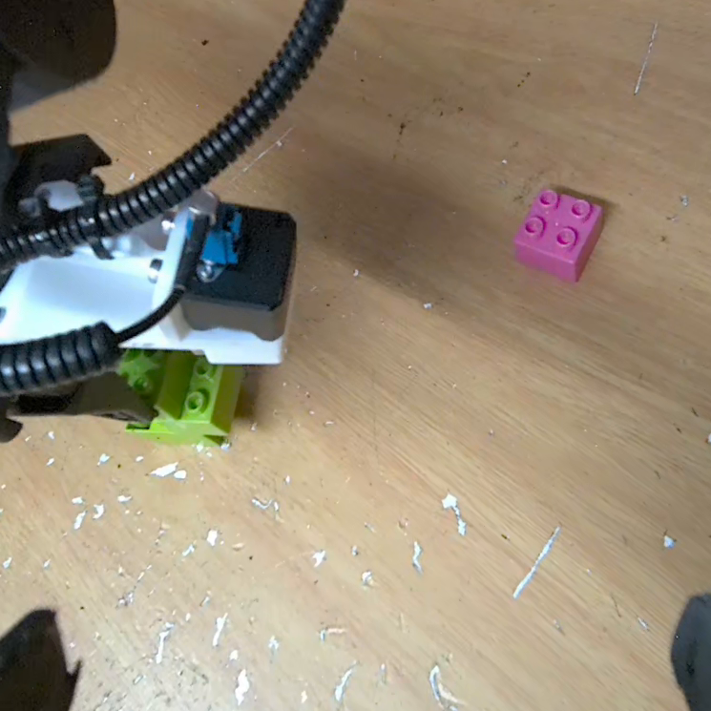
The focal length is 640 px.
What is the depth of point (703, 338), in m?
0.28
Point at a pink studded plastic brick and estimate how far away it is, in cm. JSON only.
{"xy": [555, 240], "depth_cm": 29.7}
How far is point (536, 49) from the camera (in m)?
0.39
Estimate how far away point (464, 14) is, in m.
0.42
